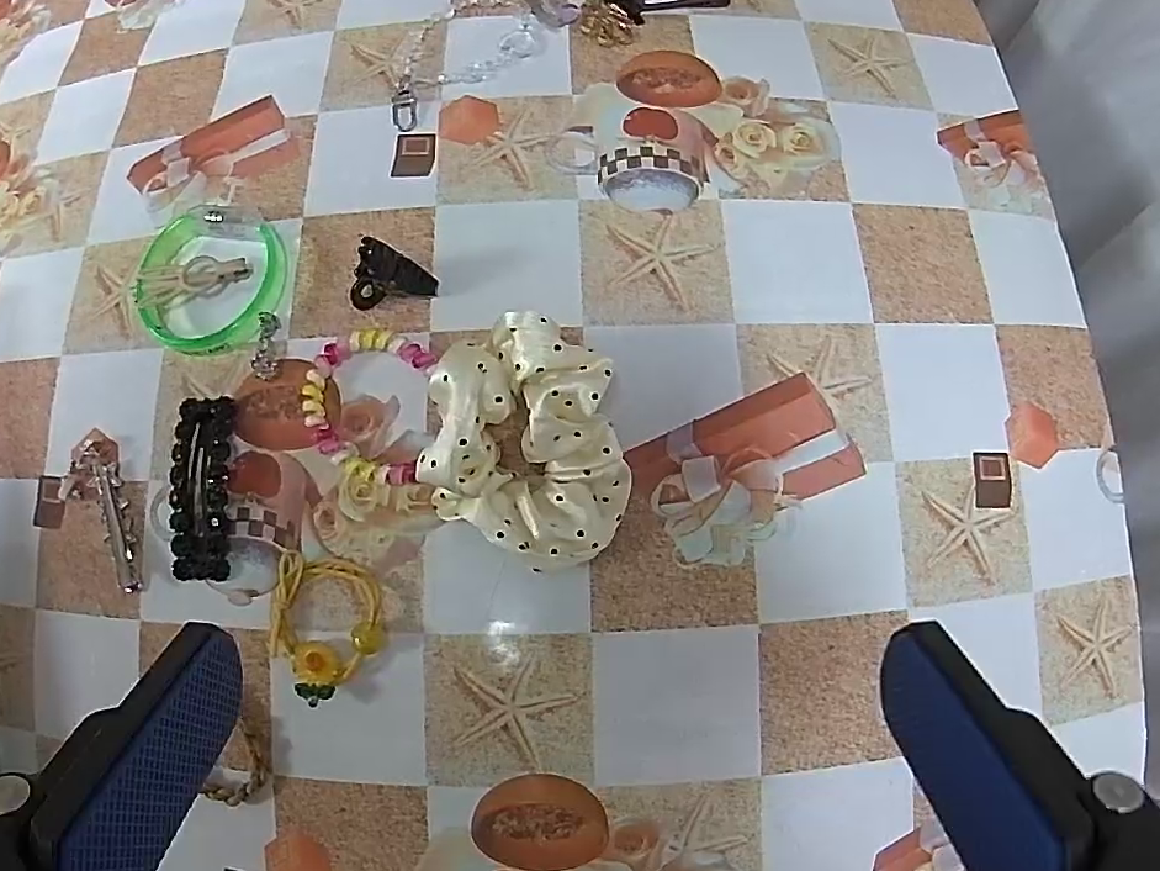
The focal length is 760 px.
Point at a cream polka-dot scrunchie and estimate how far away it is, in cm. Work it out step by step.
Location: (554, 517)
Opposite edges: (430, 384), (629, 488)
Size in the image = √((629 − 430)² + (488 − 384)²) = 225 px
Physical size ≈ 8.8 cm
Depth = focal length × physical size / size in the image = 760 × 8.8 / 225 = 29.7 cm
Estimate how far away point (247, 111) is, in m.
0.368
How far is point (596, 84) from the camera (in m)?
0.364
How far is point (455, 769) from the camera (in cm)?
27.7
